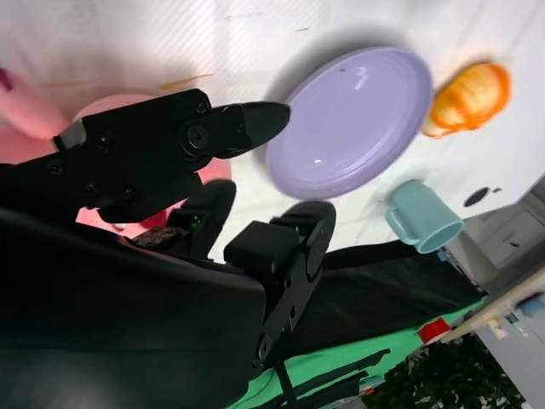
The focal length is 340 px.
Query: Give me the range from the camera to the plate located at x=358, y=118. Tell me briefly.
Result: The plate located at x=358, y=118 sits about 37.3 centimetres away.
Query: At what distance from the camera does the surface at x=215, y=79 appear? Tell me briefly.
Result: About 27.8 centimetres from the camera.
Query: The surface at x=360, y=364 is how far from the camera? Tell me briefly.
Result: Its depth is about 108.5 centimetres.
